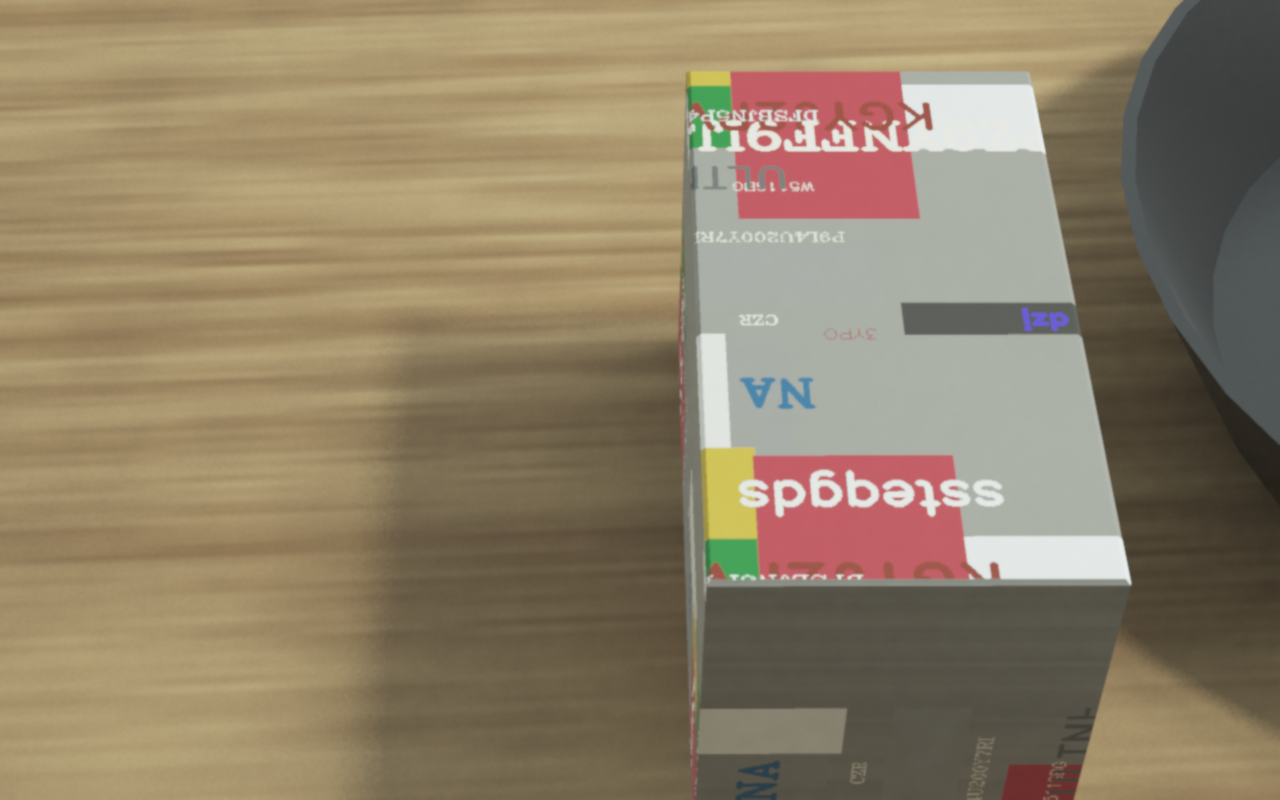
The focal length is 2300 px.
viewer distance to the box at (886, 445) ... 39 cm.
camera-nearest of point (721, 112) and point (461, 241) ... Point (721, 112).
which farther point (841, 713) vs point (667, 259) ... Point (667, 259).
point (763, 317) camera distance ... 41 cm.
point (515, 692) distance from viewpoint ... 44 cm.
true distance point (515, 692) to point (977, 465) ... 11 cm.
